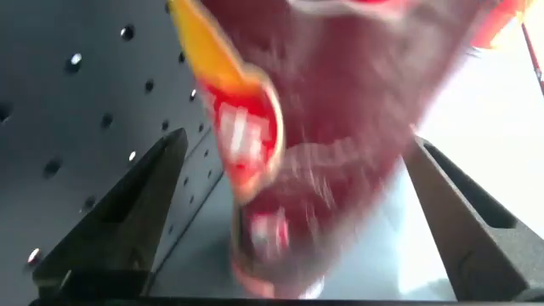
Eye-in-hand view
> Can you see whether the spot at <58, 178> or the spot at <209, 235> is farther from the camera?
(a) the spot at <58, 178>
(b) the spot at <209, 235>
(b) the spot at <209, 235>
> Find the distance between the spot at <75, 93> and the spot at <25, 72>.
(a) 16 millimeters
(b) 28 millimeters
(a) 16 millimeters
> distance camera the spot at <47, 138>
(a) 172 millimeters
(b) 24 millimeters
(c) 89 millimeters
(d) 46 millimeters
(c) 89 millimeters
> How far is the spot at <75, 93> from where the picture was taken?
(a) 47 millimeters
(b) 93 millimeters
(b) 93 millimeters
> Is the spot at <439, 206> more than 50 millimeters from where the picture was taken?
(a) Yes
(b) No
(a) Yes
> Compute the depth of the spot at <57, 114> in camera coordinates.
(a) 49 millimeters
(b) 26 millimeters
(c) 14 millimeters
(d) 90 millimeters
(d) 90 millimeters
